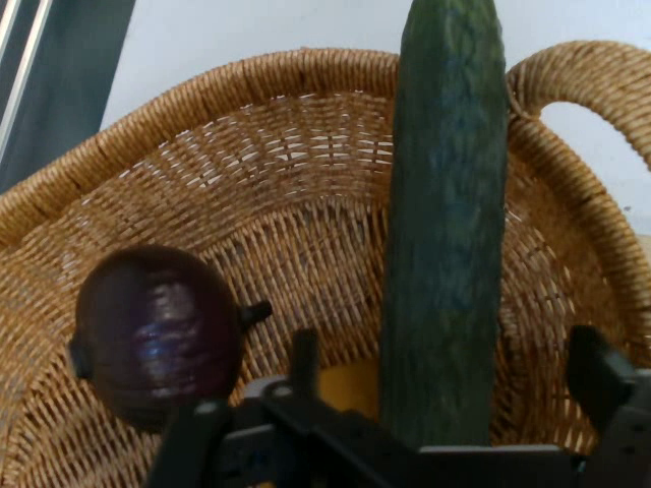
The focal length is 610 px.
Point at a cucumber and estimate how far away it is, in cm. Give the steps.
Position in the image: (446, 207)
Edges: (388, 219), (502, 226)
Size in the image = √((502 - 388)² + (226 - 219)²) = 114 px
Physical size ≈ 3.7 cm
Depth = focal length × physical size / size in the image = 610 × 3.7 / 114 = 19.8 cm
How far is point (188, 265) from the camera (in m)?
0.264
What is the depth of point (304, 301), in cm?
30.5
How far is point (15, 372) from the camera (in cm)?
32.6
